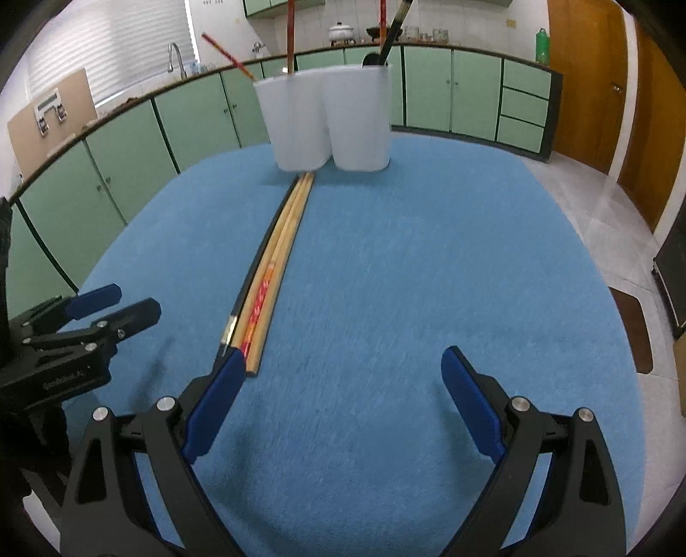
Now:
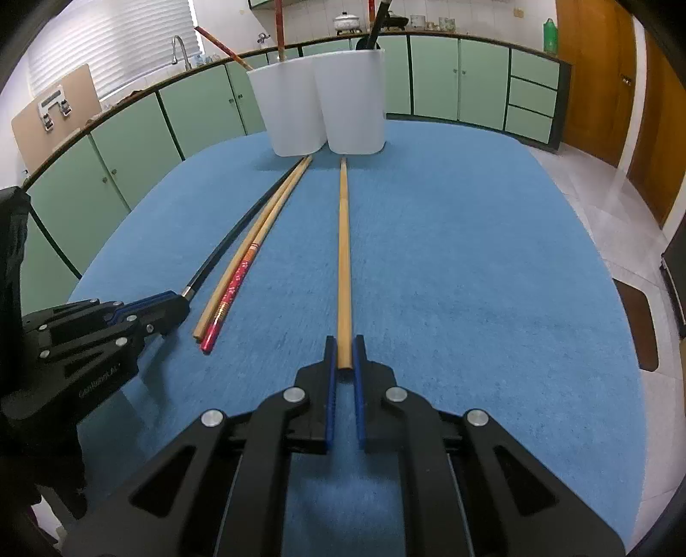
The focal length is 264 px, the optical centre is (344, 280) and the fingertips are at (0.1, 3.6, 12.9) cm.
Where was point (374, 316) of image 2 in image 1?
[395, 336]
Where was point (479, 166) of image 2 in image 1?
[483, 184]
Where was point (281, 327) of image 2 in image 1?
[304, 348]
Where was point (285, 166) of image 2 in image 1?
[288, 181]
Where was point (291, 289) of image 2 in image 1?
[311, 310]
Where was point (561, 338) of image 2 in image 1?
[566, 350]
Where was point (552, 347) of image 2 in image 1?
[558, 358]
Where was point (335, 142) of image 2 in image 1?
[341, 158]
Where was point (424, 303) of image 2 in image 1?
[440, 322]
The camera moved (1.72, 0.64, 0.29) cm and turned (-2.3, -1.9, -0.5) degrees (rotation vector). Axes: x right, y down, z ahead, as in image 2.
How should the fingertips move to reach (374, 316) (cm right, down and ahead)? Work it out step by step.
Same point in image 1: (395, 336)
Lens distortion: small
With the camera's turn undone = (395, 336) rotated by (2.3, 1.9, 0.5) degrees = (403, 326)
Parallax in x = 403 − 374 = 29 px
Pixels from centre = 403 − 344 = 59 px
Depth = (focal length × move right − pixels from centre × move ahead) ÷ parallax = (264 × 1.72 − 59 × 0.29) ÷ 29 = (454.08 − 17.11) ÷ 29 = 436.97 ÷ 29 = 15.1 cm
Right of the camera = (x − centre x) × depth ÷ focal length = (374 − 344) × 15.1 ÷ 264 = 1.7 cm
Down from the camera = (y − centre y) × depth ÷ focal length = (316 − 280) × 15.1 ÷ 264 = 2.1 cm
Offset = (right, down, depth) − fingertips = (1.7, 2.1, 15.1) − (0.1, 3.6, 12.9) = (1.6, -1.5, 2.2) cm
Is that point where the fingertips would close? no
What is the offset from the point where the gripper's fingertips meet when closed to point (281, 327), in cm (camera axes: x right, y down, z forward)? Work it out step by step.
Same point in image 1: (304, 348)
Lens distortion: small
With the camera's turn undone = (304, 348) rotated by (2.3, 1.9, 0.5) degrees = (313, 336)
Parallax in x = 313 − 281 = 32 px
Pixels from centre = 313 − 344 = -31 px
Depth = (focal length × move right − pixels from centre × move ahead) ÷ parallax = (264 × 1.72 − (-31) × 0.29) ÷ 32 = (454.08 − (-8.99)) ÷ 32 = 463.07 ÷ 32 = 14.5 cm
Right of the camera = (x − centre x) × depth ÷ focal length = (281 − 344) × 14.5 ÷ 264 = -3.5 cm
Down from the camera = (y − centre y) × depth ÷ focal length = (327 − 280) × 14.5 ÷ 264 = 2.6 cm
Offset = (right, down, depth) − fingertips = (-3.5, 2.6, 14.5) − (0.1, 3.6, 12.9) = (-3.6, -1.0, 1.6) cm
Is that point where the fingertips would close? no
